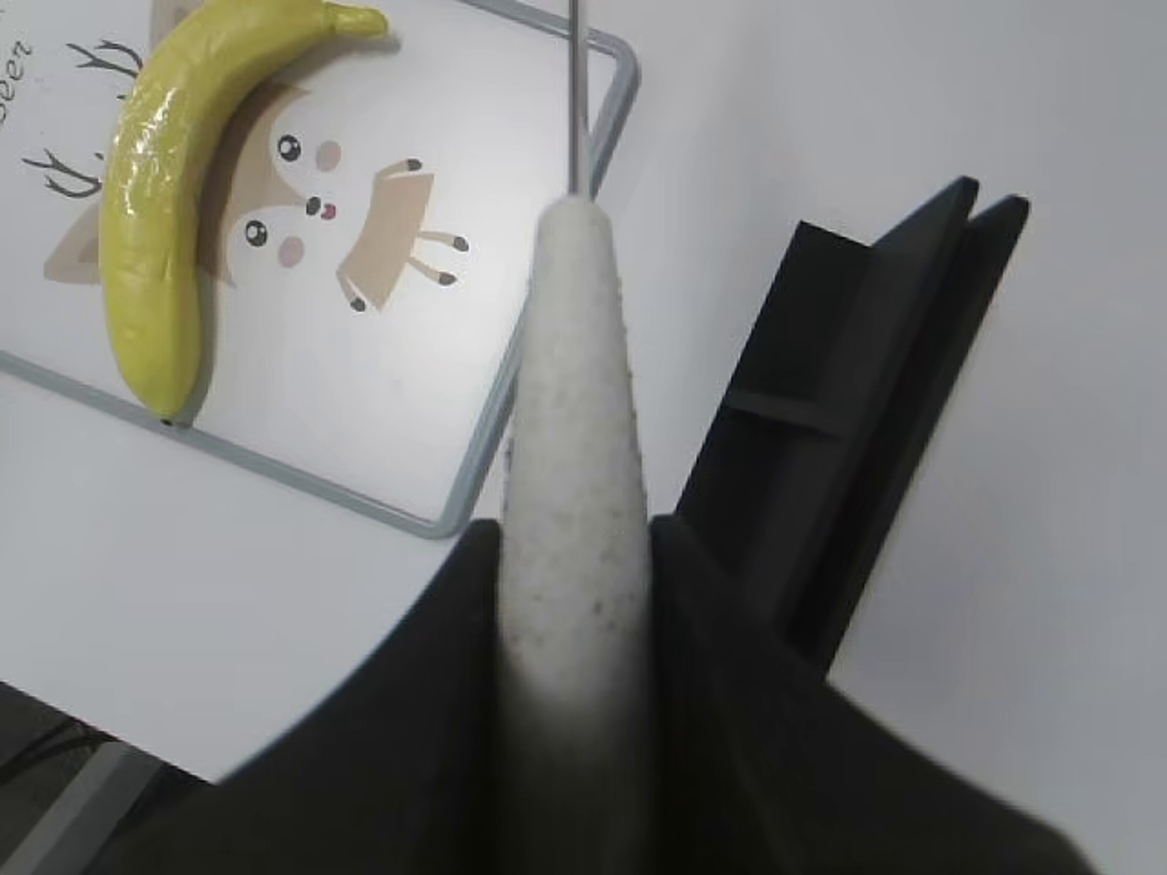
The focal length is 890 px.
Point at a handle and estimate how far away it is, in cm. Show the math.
Position in the image: (573, 418)
Edges: (502, 535), (648, 533)
Span in pixels = √((648 − 502)² + (535 − 533)²) = 146 px
Real span ≈ 1.7 cm
Distance = focal length × real span / span in pixels = 890 × 1.7 / 146 = 10.4 cm
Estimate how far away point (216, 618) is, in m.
0.387
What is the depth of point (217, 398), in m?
0.382
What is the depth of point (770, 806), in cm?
6.1
